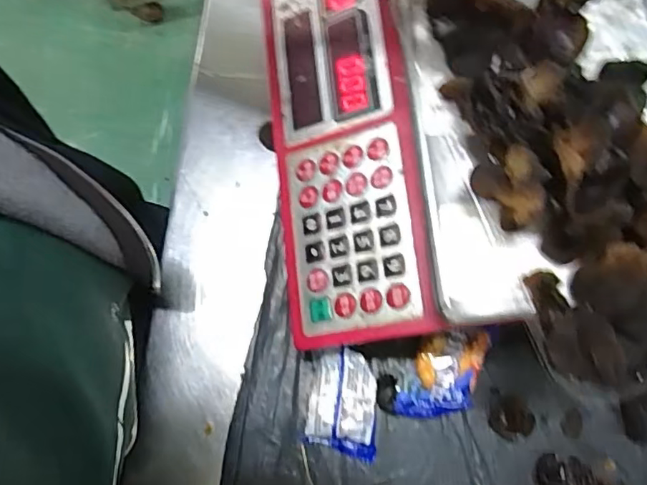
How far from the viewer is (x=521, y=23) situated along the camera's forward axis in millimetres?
283

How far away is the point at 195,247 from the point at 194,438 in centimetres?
13.1

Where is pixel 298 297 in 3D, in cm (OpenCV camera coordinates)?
(-1.5, 3.5, 35.0)

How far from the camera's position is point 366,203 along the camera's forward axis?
1.101 ft

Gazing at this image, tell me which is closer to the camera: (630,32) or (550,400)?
(630,32)

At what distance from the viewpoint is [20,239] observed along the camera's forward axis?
0.831 feet

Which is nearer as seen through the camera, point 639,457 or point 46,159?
point 46,159

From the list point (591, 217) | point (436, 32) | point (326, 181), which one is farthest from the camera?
point (326, 181)

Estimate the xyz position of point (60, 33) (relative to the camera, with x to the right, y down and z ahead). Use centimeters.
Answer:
(-61.9, -49.4, 134.4)

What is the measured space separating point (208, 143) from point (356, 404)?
21.8 centimetres

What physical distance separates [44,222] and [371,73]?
8.07 inches

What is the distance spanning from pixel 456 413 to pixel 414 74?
220 mm

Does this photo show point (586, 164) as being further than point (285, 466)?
No

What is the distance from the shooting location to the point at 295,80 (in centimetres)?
37.3

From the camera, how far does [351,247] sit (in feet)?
1.101

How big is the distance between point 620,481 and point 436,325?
17.3 cm

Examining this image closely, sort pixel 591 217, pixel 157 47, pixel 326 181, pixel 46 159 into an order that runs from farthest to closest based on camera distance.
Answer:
1. pixel 157 47
2. pixel 326 181
3. pixel 46 159
4. pixel 591 217

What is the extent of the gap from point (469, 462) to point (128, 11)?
130.3 cm

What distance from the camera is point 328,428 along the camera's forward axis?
35.3 centimetres

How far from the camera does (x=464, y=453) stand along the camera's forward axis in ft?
1.181

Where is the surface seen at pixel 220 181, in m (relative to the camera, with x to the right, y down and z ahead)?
(-0.076, -0.045, 0.415)

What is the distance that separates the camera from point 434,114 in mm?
299

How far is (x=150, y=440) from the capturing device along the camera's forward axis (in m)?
0.390
